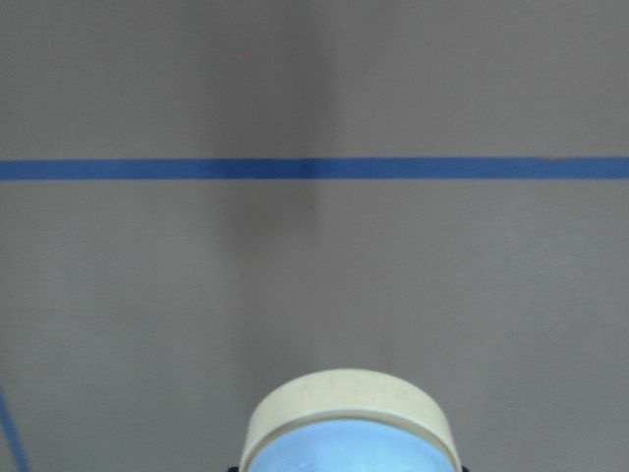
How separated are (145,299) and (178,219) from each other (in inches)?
2.06

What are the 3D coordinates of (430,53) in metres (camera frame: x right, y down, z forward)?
(0.048, -0.075, 0.186)

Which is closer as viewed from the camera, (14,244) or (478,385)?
(14,244)

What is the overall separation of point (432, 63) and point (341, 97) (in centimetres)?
4.0

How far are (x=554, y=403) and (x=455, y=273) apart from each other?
0.105 meters

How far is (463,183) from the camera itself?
20.8 centimetres

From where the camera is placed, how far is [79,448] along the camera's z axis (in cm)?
29.9

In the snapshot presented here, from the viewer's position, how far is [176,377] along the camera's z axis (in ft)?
0.873

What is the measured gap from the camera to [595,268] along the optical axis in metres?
0.222

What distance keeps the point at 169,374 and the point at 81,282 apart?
72 mm

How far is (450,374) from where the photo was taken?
25.4cm

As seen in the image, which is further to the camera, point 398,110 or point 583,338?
point 583,338

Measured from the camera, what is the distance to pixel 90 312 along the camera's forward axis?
0.822ft

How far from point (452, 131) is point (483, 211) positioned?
42 millimetres

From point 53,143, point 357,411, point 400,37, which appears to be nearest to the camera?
point 357,411

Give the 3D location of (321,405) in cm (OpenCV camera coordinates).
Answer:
(0.2, 4.2, 11.5)

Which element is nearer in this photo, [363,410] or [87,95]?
[363,410]

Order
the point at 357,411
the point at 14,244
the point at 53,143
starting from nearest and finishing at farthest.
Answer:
1. the point at 357,411
2. the point at 53,143
3. the point at 14,244

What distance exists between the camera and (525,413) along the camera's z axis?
0.263m

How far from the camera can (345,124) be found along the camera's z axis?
200 mm

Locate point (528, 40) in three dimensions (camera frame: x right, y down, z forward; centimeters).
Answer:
(8.6, -7.9, 18.2)

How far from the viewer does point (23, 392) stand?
0.922 ft

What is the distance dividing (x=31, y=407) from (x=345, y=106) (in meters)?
0.267
